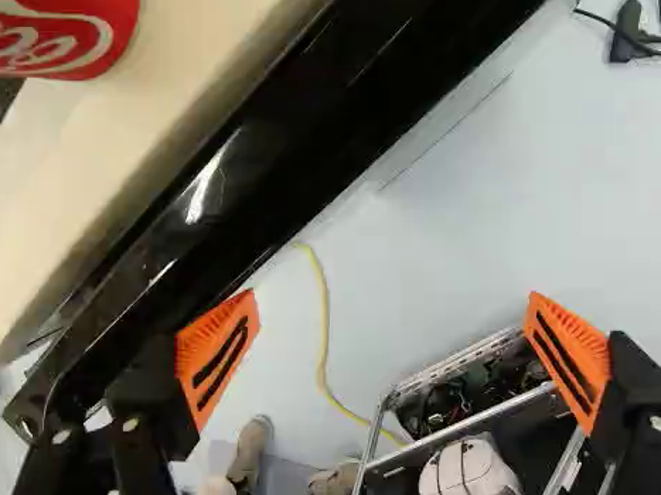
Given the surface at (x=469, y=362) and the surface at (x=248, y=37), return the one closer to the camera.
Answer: the surface at (x=248, y=37)
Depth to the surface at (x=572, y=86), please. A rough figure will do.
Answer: around 688 mm
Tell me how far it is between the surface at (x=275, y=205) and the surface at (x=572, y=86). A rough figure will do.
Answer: around 876 mm
